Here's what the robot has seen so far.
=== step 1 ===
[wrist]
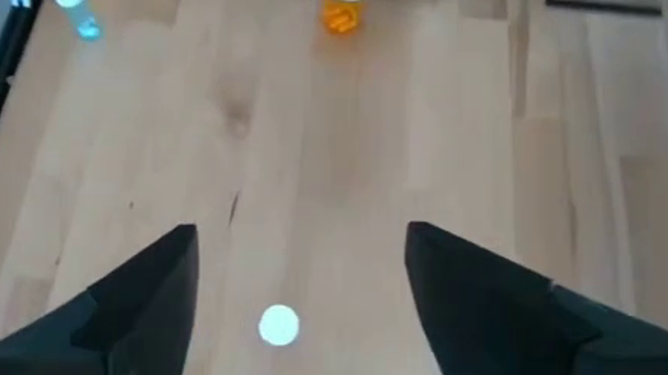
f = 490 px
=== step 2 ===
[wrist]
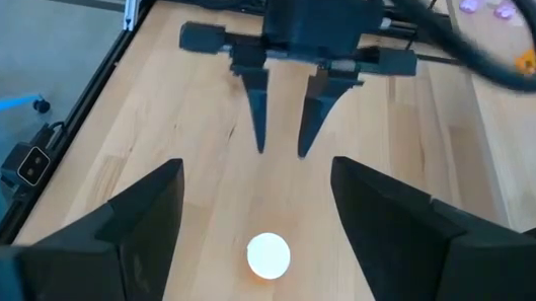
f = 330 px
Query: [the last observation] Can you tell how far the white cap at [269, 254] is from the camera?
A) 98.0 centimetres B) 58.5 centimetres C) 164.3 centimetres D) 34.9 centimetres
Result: D
